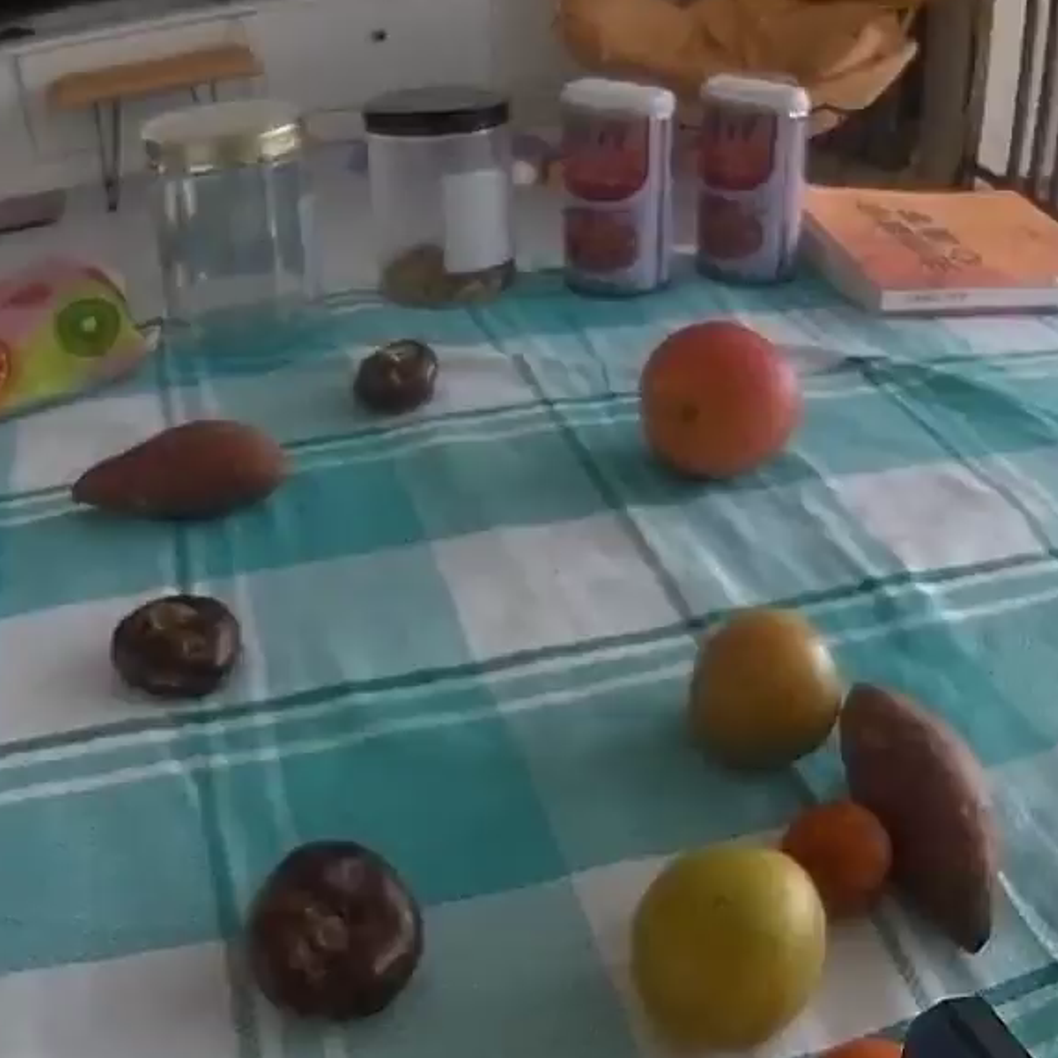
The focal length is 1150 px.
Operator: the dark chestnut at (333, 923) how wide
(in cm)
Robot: Looks like 4.5 centimetres.
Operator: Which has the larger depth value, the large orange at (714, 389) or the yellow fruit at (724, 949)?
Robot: It would be the large orange.
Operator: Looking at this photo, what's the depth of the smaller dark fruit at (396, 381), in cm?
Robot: 52.6 centimetres or so.
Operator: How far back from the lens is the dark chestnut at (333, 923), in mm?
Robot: 289 millimetres or so.
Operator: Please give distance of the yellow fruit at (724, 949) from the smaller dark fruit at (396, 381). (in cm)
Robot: About 34.5 centimetres, straight-line.
